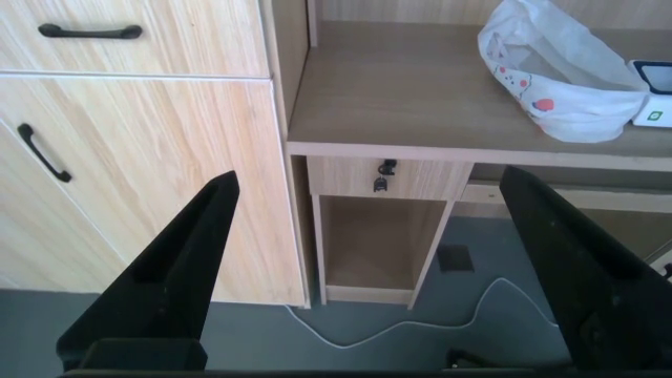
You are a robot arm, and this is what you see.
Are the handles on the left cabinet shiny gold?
No, they are black.
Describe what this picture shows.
Two black gripper fingers point toward a wooden desk and cabinet with drawers, with a white plastic bag on the desktop and a white cable on the grey floor.
Which is nearer to the camera, would you say: point (559, 74) or point (354, 286)?
point (559, 74)
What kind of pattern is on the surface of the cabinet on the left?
It has a light wood grain pattern.
Tell me how far into the scene point (626, 328) sits, measured from the camera. (Unit: cm) Roughly is fine.
around 7 cm
What's the z-distance of the drawers located at (158, 55) from the camera (cm)? Roughly is fine.
around 46 cm
Need depth of point (125, 335) from the camera. (Unit: cm) Roughly is fine.
around 7 cm
